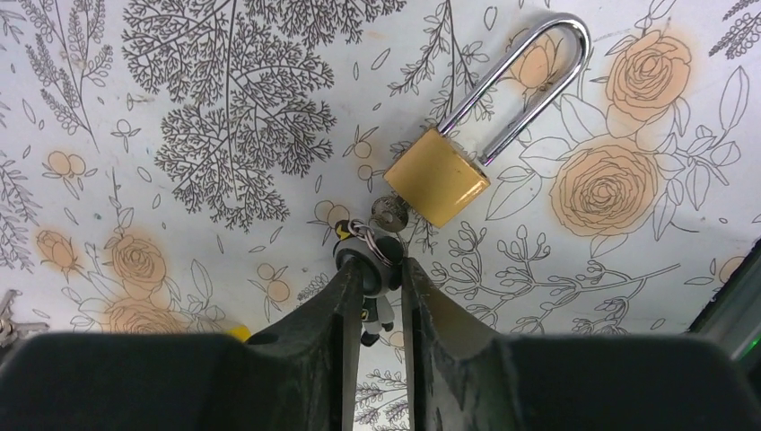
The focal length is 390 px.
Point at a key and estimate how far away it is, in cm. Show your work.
Location: (389, 208)
Edges: (371, 214), (407, 214)
Size in the image = 407 − 371 = 36 px
Real size ≈ 1.5 cm
Depth = focal length × real size / size in the image = 390 × 1.5 / 36 = 16.2 cm
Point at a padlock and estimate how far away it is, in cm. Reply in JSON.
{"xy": [434, 177], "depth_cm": 13.6}
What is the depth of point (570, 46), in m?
0.130
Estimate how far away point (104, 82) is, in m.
0.149
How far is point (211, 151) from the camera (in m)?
0.155
